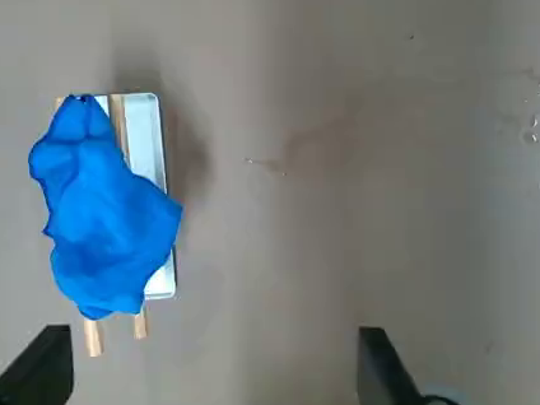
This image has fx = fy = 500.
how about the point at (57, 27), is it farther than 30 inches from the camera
no
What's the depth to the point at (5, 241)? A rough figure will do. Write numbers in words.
twenty-two inches
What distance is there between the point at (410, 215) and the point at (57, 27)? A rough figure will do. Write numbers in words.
eighteen inches
